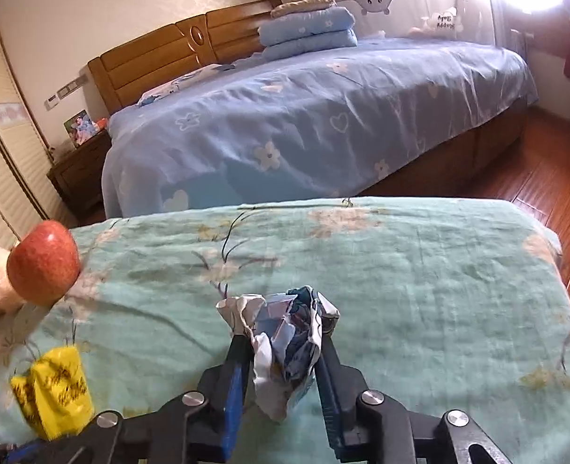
Could you estimate how far the spot at pixel (344, 447) is from the camera? No need to be exact.
Answer: About 0.06 metres from the camera.
How far is the blue-covered bed at (320, 126) from where the picture was taken? No need to be exact.
Answer: About 0.45 metres.
closer one? the spot at pixel (281, 233) / the crumpled blue-and-white paper wad at (287, 342)
Answer: I'd say the crumpled blue-and-white paper wad at (287, 342).
Next, the distance between the blue-covered bed at (320, 126) and the spot at pixel (46, 190). No need to be exact.
Answer: Around 1.89 metres.
Estimate how far from the lens the red apple at (43, 269) is. No need to be exact.
Answer: The depth is 0.20 metres.
Quick one: depth of the spot at pixel (173, 40)? No need to be exact.
Answer: 1.83 metres or so.
How much farther from the viewer is the spot at pixel (46, 190) than the spot at pixel (401, 113)? No need to be exact.
Answer: About 0.89 metres further away.
